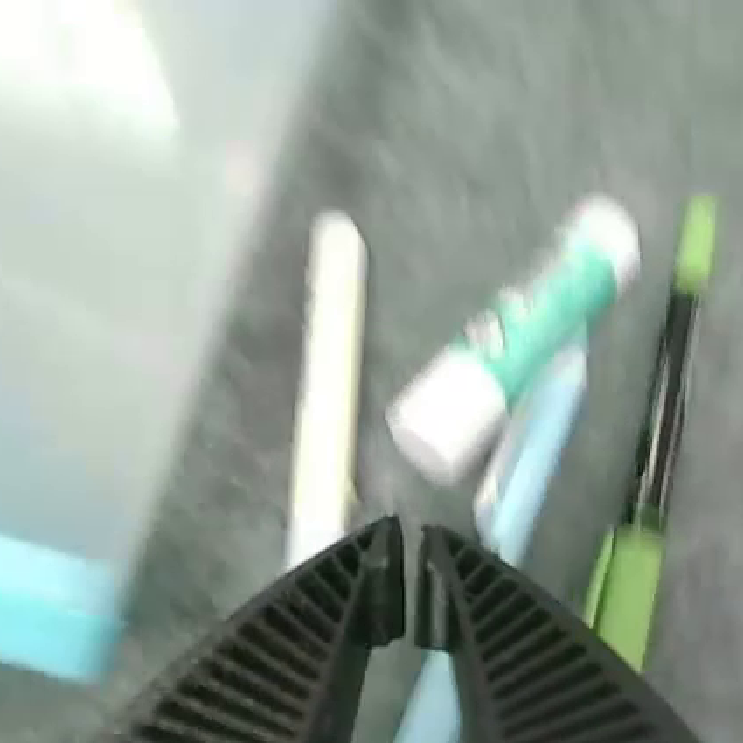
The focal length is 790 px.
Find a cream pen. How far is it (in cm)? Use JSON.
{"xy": [327, 376], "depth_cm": 17.8}
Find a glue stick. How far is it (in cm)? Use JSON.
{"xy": [521, 331], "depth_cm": 18.8}
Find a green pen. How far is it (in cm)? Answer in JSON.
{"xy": [666, 387], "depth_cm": 21.4}
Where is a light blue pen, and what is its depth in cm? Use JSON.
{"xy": [528, 458], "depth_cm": 19.4}
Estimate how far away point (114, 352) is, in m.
0.17
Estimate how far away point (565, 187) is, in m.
0.22
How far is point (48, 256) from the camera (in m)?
0.17
